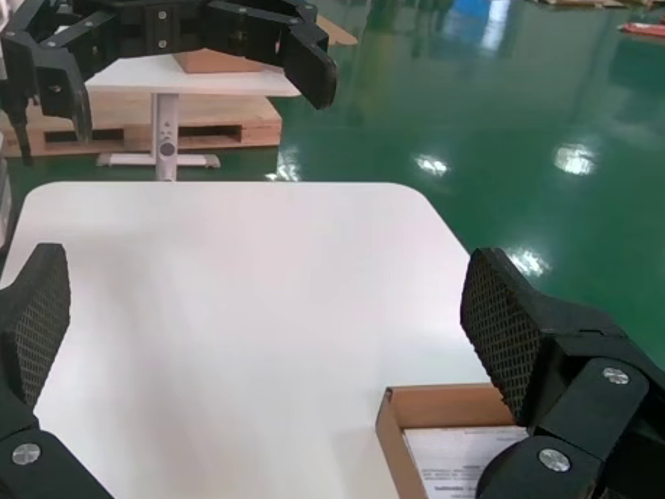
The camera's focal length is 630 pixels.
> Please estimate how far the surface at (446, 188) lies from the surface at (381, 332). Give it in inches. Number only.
78.2
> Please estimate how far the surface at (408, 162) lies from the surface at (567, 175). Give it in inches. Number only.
25.3
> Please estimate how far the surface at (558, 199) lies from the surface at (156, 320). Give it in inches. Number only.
87.6
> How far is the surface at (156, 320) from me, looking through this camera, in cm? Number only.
65.5
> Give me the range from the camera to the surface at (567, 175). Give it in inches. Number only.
108.9
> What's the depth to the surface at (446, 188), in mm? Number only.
2597
